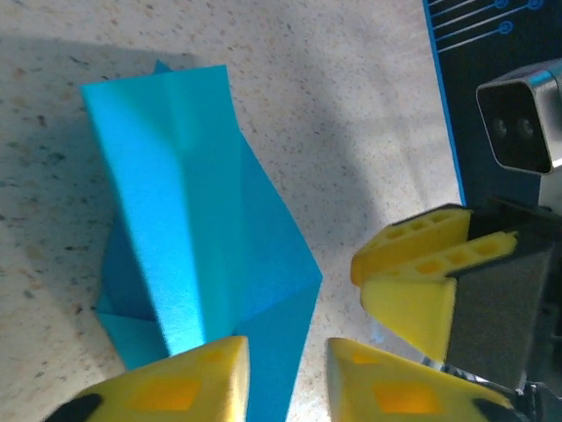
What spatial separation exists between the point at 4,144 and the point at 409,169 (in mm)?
363

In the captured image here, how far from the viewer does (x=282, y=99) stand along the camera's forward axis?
0.23m

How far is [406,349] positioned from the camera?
32.7 centimetres

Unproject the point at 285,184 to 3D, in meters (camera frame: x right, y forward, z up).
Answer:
(0.002, 0.217, 0.015)

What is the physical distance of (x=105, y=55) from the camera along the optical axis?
13.8cm

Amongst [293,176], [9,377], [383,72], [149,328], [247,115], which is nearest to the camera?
[9,377]

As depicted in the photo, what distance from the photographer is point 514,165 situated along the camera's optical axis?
18.0cm

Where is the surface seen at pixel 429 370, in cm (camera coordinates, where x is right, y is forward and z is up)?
(2.8, 7.2, -3.1)

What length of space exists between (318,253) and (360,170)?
0.10m

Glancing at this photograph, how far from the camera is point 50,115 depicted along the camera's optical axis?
0.12 m

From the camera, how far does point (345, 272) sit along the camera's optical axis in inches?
10.26

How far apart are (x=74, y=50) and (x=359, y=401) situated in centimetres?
13.7

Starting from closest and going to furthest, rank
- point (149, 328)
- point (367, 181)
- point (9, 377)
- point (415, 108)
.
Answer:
point (9, 377) → point (149, 328) → point (367, 181) → point (415, 108)

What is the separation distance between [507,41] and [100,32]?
620 mm

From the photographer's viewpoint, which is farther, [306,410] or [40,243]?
[306,410]

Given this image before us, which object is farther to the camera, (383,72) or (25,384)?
(383,72)

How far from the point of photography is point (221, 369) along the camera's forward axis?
0.241 feet

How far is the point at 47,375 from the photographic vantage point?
109 mm

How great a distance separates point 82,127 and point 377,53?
0.31 meters

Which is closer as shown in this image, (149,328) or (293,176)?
(149,328)

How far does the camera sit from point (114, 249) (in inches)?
5.04

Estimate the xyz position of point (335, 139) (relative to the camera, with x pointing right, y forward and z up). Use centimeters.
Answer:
(3.9, 27.4, 5.1)

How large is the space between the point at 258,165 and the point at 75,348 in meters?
0.10
